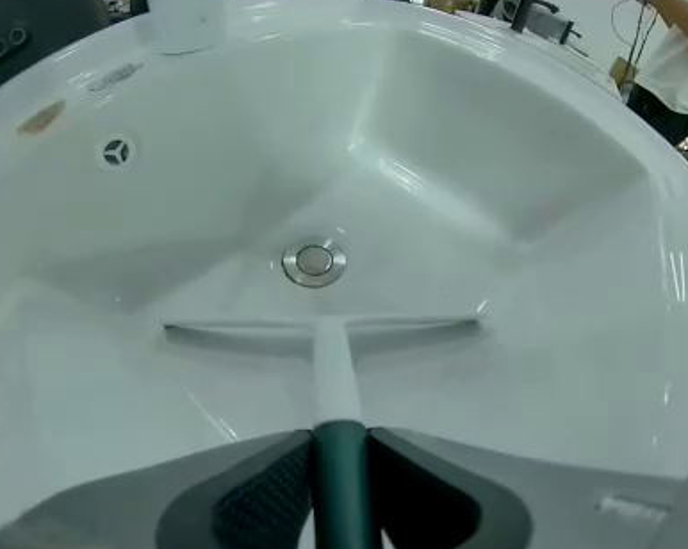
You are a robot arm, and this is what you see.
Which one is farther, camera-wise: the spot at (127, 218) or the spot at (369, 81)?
the spot at (369, 81)
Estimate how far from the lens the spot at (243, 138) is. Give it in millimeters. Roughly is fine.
204 millimeters
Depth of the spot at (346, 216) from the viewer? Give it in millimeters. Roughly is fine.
278 millimeters
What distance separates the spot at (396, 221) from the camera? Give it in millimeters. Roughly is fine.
278 millimeters
